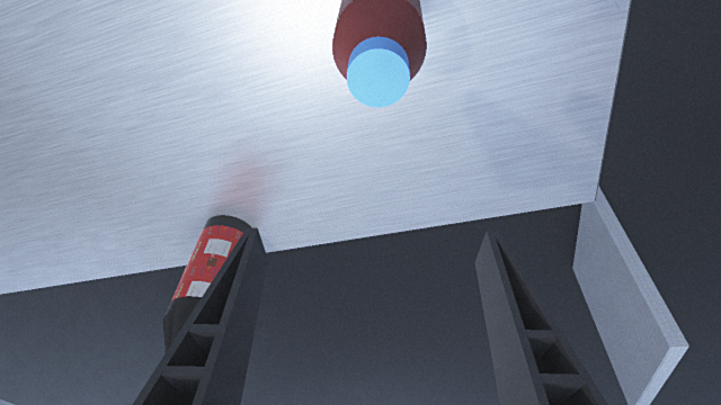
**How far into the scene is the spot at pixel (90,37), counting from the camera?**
Looks like 28.3 cm.

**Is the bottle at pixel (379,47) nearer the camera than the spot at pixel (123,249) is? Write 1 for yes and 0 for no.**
1

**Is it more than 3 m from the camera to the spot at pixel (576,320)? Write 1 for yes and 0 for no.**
0

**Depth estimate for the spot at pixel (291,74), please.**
29.6 cm or so.

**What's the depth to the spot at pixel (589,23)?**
It's about 25.9 cm away.

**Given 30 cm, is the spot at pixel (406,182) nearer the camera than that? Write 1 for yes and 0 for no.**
0

